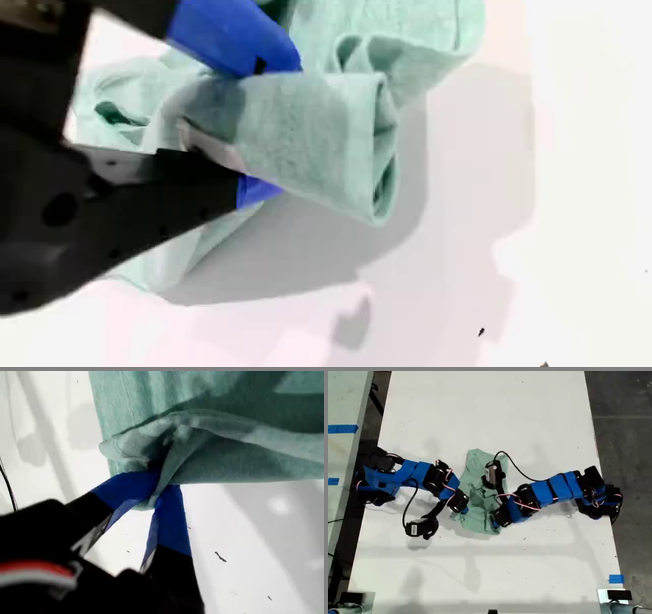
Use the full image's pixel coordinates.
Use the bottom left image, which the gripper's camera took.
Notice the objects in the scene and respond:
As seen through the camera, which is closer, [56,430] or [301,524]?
[301,524]

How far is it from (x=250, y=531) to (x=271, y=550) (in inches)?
0.75

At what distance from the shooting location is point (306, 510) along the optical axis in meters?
0.15

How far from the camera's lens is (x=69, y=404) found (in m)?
0.25

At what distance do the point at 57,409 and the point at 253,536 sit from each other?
226 millimetres

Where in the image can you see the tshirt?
(228, 432)

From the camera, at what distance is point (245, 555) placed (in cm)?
19.2

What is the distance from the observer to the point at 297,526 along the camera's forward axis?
0.514ft

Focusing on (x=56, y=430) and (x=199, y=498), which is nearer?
(x=199, y=498)

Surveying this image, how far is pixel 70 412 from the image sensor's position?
25.1cm

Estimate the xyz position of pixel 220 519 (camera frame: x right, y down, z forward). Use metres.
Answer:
(0.045, 0.021, 0.189)

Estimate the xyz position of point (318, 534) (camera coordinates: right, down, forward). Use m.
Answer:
(0.094, 0.025, 0.150)

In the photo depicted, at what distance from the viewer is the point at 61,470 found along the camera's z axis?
0.31 metres

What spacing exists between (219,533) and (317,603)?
0.08m

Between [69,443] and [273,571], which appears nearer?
[273,571]

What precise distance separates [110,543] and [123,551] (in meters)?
0.02

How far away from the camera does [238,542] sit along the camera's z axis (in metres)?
0.19

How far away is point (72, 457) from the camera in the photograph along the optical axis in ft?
0.94
